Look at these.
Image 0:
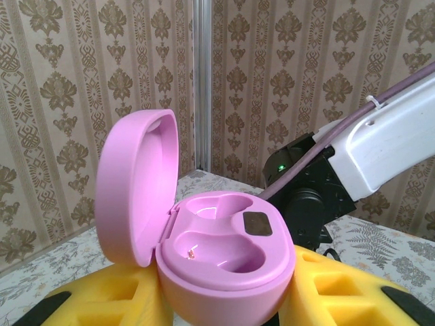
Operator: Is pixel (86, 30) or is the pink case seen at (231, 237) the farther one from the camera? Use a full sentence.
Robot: Of the two, pixel (86, 30) and the pink case seen at (231, 237), the farther is pixel (86, 30).
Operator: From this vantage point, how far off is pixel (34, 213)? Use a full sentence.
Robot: Looking through the camera, pixel (34, 213) is about 52.2 centimetres away.
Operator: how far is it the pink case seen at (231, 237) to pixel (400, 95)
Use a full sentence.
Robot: The 3D distance between the pink case seen at (231, 237) and pixel (400, 95) comes to 20.6 centimetres.
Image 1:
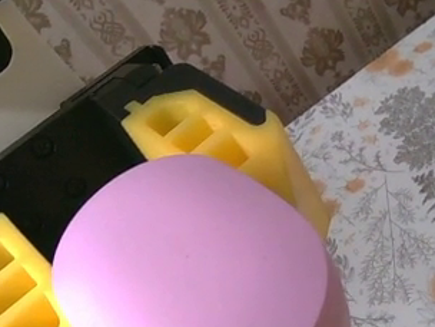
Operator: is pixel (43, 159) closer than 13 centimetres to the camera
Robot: No.
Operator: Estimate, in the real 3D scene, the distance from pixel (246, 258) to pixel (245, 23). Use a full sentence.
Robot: The distance of pixel (246, 258) from pixel (245, 23) is about 69.3 centimetres.
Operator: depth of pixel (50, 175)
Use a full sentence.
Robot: The picture puts pixel (50, 175) at a depth of 16.3 centimetres.
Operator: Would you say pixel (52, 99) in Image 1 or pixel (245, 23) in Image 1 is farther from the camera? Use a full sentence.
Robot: Measured from the camera, the farther of pixel (52, 99) in Image 1 and pixel (245, 23) in Image 1 is pixel (245, 23) in Image 1.
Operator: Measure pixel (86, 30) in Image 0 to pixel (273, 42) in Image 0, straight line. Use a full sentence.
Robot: Measured in 3D, the distance from pixel (86, 30) in Image 0 to pixel (273, 42) in Image 0 is 43.9 centimetres.
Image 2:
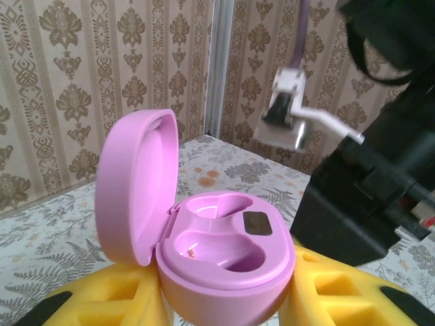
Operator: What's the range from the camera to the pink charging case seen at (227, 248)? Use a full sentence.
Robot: From where the picture was taken, the pink charging case seen at (227, 248) is about 7.8 centimetres away.
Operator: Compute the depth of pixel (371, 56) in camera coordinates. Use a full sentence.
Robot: From the look of it, pixel (371, 56) is 56.6 centimetres from the camera.
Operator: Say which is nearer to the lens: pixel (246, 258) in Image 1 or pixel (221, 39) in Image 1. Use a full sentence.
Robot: Comparing pixel (246, 258) in Image 1 and pixel (221, 39) in Image 1, the smaller distance from the camera belongs to pixel (246, 258) in Image 1.
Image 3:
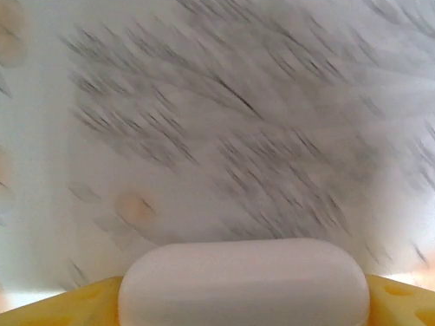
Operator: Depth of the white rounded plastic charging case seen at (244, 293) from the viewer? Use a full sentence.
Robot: The camera depth at the white rounded plastic charging case seen at (244, 293) is 7.3 centimetres.
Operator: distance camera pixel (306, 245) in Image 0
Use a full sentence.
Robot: The z-distance from the camera to pixel (306, 245) in Image 0 is 22.7 centimetres.
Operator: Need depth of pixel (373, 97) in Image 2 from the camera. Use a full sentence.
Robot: Pixel (373, 97) in Image 2 has a depth from the camera of 59.0 centimetres.
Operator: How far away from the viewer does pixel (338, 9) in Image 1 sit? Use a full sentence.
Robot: Pixel (338, 9) in Image 1 is at a depth of 76.8 centimetres.
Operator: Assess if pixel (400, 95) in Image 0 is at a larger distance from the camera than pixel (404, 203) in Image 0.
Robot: No.
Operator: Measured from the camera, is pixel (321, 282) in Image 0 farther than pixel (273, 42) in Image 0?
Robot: No.
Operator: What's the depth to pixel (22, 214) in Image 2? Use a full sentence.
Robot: The distance from the camera to pixel (22, 214) in Image 2 is 45.4 centimetres.
